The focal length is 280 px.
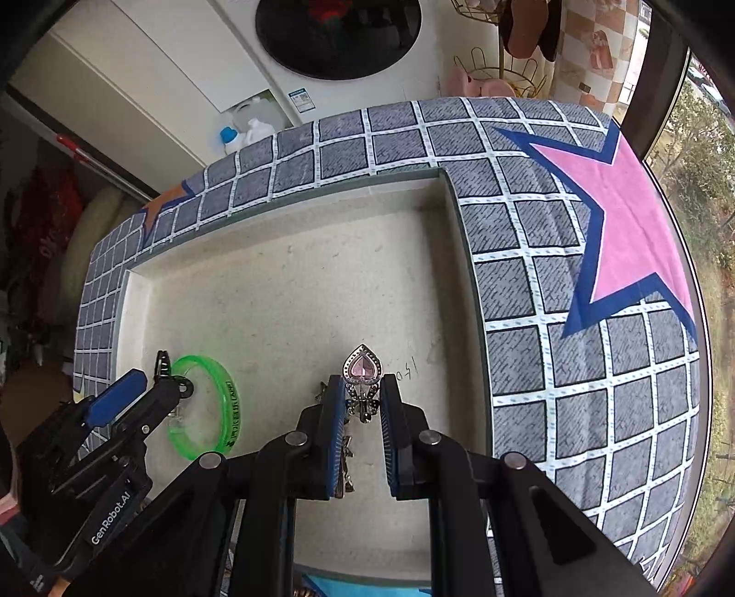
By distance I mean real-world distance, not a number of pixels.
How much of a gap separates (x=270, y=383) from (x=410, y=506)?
0.364 feet

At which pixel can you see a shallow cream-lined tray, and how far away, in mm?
(276,276), 185 mm

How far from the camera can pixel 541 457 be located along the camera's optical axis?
113 mm

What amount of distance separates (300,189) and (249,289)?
8.7 centimetres

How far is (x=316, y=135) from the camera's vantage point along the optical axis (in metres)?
0.21

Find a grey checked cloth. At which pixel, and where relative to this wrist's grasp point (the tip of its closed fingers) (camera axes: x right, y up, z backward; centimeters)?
(528,276), offset (9.4, 5.8, -0.9)

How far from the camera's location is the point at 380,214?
171mm

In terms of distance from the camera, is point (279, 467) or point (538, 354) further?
point (538, 354)

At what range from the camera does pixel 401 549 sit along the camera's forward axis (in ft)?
0.39

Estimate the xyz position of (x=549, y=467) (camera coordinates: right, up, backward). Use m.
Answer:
(0.102, -0.083, -0.109)

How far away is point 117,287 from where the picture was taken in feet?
0.90

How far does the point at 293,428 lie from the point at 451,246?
5.51 inches

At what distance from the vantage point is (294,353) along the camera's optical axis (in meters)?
0.17

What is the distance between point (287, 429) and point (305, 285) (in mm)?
90

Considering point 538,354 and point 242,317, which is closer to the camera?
point 538,354

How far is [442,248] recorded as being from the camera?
0.509 feet

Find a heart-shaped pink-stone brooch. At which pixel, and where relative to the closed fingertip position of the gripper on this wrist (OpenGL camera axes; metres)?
(363, 374), offset (0.001, 0.007, -0.004)

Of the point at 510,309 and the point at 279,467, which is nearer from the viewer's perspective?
the point at 279,467

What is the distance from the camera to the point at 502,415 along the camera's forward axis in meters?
0.13

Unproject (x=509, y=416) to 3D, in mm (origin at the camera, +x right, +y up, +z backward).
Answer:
(77, -53, -125)
